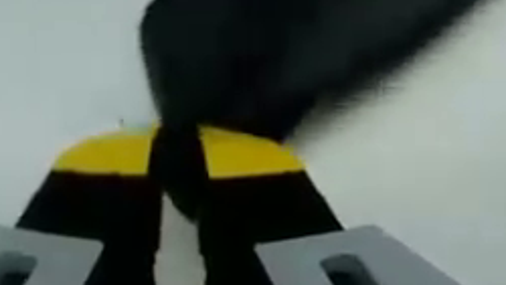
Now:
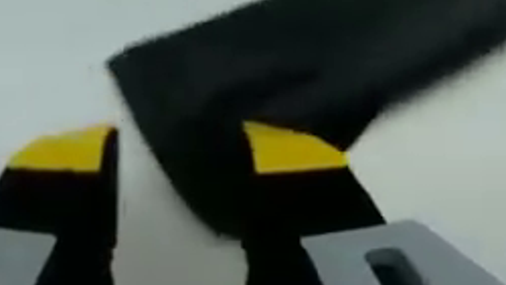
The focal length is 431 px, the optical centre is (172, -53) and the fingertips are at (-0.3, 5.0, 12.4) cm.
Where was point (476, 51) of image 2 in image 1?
[443, 24]
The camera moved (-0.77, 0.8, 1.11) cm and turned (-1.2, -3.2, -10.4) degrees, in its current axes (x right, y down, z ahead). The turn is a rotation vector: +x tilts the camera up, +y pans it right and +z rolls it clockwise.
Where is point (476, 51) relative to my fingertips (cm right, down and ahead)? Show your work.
In image 1: (443, 24)
Lens distortion: too large to triangulate
Depth ≈ 13.8 cm
Right of the camera ≈ 12.3 cm
Down from the camera ≈ 4.2 cm
From the fingertips = (right, down, depth) − fingertips = (12.3, 4.2, 13.8) − (-0.3, 5.0, 12.4) = (12.6, -0.8, 1.4) cm
Between the fingers? no
